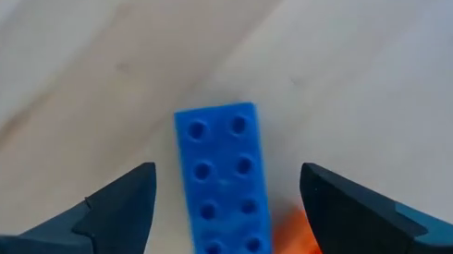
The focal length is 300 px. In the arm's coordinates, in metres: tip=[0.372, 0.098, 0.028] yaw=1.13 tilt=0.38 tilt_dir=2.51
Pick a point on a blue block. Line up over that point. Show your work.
Blue block: pixel (224, 180)
Going straight down, the gripper lands at: (222, 177)
Offset right in the picture ≈ 0.001 m
Offset up in the picture ≈ -0.002 m
Picture right, in the arm's axes = (cos(yaw), sin(yaw)) = (cos(1.13), sin(1.13)) = (0.427, 0.904)
Picture up, in the arm's axes = (-sin(yaw), cos(yaw)) = (-0.904, 0.427)
Move = offset right × picture right + offset up × picture up = 0.001 × (0.427, 0.904) + (-0.002) × (-0.904, 0.427) = (0.002, 0.000) m
Goal = tip + move = (0.372, 0.098) + (0.002, 0.000) = (0.374, 0.098) m
Distance to move = √(0.002² + 0.000²) = 0.002 m
Lined up to begin with (within 0.02 m)? 0.002 < 0.02, so yes
